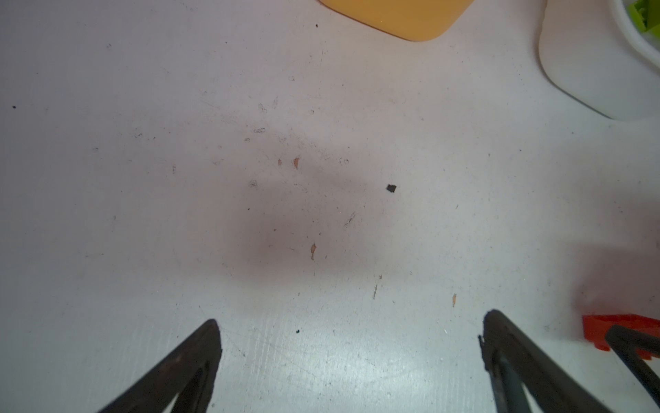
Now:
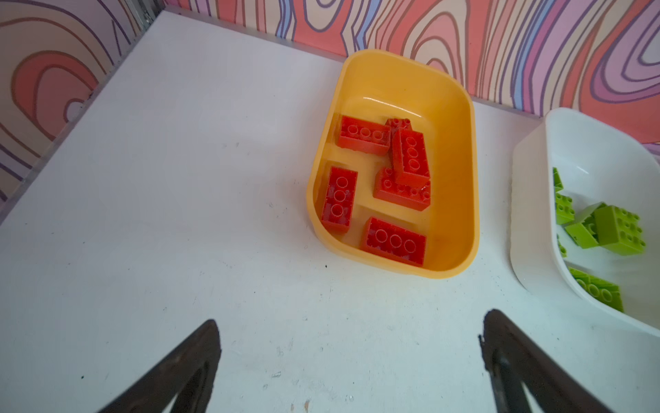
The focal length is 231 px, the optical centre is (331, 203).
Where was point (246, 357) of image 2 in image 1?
[223, 110]
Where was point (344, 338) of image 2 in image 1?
[338, 103]
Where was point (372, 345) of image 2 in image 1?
[370, 114]
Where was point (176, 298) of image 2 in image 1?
[125, 37]
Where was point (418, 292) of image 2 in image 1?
[428, 68]
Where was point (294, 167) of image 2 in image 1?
out of view
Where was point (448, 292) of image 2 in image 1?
[461, 73]
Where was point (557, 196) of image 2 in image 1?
out of view
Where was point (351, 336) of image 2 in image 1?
[346, 102]
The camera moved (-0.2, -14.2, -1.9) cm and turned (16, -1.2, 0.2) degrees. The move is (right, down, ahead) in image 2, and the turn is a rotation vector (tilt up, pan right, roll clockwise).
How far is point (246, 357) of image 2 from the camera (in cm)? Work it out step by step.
Match in image 1: (223, 110)
Lens distortion: small, but non-square pixels can throw off triangulation
Depth by eye ≈ 20.5 cm
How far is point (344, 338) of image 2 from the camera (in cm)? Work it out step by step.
Match in image 1: (338, 103)
Lens distortion: small, but non-square pixels can throw off triangulation
Depth by eye ≈ 22.3 cm
